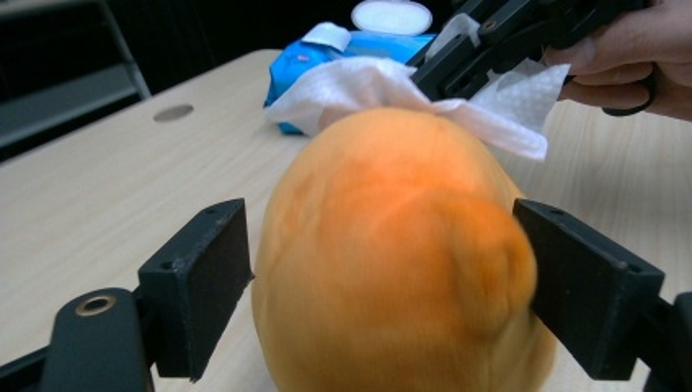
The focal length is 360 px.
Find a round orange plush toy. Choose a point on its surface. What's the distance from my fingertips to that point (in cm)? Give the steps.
Where the fingertips would meet: pixel (376, 219), depth ≈ 11.4 cm
Round orange plush toy: pixel (395, 281), depth ≈ 7.3 cm
Ahead = object depth − fingertip depth = 7.3 − 11.4 = -4.1 cm
Right of the fingertips ≈ 0.1 cm
Down from the fingertips ≈ 1.0 cm
Straight-line distance = √(ahead² + right² + down²) = √((-4.1)² + 0.1² + 1.0²) = 4.2 cm
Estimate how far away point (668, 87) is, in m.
0.175
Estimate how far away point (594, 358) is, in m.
0.068
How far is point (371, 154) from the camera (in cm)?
9.2
